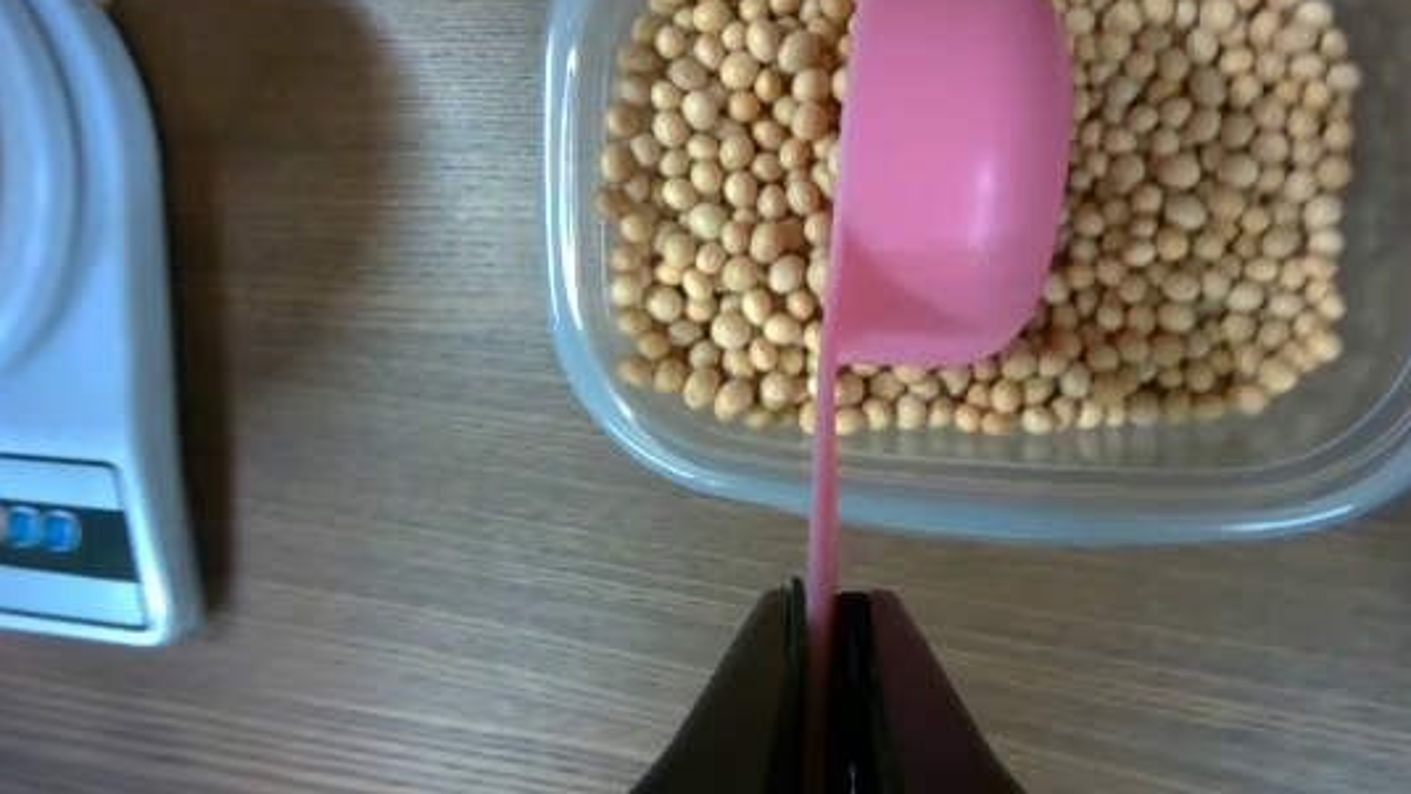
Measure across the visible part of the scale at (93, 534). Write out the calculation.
Actual span ≈ 19.0 cm
Edges: (98, 9), (98, 639)
Span in the image = 639 − 9 = 630 px
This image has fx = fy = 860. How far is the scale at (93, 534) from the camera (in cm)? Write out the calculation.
Depth = focal length × actual span ÷ span in the image = 860 × 19.0 ÷ 630 = 25.9 cm
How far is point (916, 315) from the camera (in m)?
0.136
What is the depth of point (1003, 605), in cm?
21.9
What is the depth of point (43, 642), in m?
0.286
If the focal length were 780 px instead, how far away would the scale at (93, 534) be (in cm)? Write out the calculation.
Depth = focal length × actual span ÷ span in the image = 780 × 19.0 ÷ 630 = 23.5 cm
